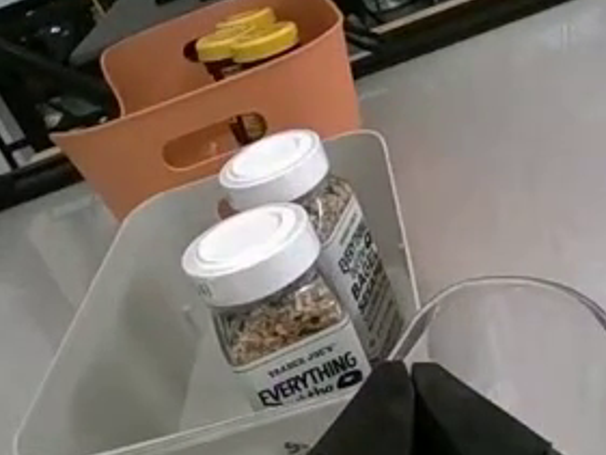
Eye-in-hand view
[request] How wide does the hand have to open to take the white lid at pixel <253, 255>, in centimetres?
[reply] My estimate is 3.8 centimetres.
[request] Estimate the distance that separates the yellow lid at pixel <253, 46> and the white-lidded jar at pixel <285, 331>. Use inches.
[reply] Estimated: 13.1 inches.
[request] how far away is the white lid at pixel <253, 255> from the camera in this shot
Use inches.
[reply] Looks like 8.1 inches.
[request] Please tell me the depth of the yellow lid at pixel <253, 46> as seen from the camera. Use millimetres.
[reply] 495 millimetres from the camera.
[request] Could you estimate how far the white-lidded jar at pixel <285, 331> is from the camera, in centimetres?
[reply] About 21.9 centimetres from the camera.
